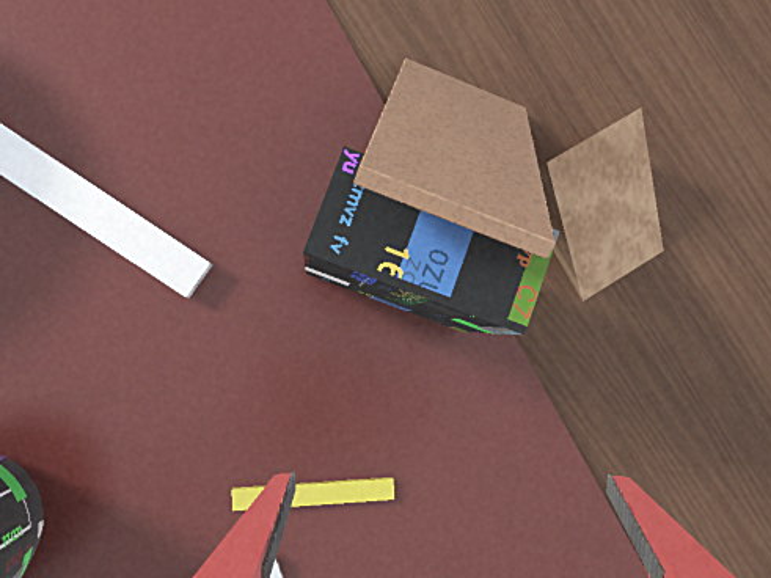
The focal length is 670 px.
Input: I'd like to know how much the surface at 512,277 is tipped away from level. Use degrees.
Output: 0
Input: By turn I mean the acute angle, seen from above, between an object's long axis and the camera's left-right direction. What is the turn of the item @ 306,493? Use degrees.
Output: 2
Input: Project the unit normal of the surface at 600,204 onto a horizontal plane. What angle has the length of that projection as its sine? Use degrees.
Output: 35
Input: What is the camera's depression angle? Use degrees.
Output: 83
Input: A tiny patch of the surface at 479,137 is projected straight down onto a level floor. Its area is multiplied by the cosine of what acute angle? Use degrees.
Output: 54
